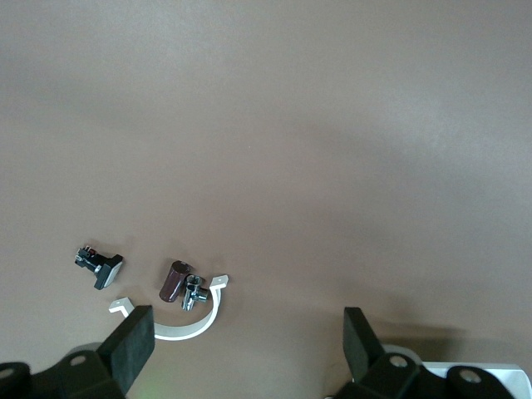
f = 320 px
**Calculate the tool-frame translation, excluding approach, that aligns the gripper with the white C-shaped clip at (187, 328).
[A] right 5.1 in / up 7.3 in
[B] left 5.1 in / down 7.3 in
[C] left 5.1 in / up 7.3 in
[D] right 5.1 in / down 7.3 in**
B

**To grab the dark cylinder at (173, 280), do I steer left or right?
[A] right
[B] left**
B

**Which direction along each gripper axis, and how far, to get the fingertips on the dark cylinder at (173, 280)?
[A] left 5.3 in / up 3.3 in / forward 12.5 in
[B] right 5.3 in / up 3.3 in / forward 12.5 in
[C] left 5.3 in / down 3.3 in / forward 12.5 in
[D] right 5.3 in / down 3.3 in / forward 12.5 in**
C

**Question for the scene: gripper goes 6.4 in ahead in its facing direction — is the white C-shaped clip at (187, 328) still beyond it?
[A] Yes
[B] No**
A

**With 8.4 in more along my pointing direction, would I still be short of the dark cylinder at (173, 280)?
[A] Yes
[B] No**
A

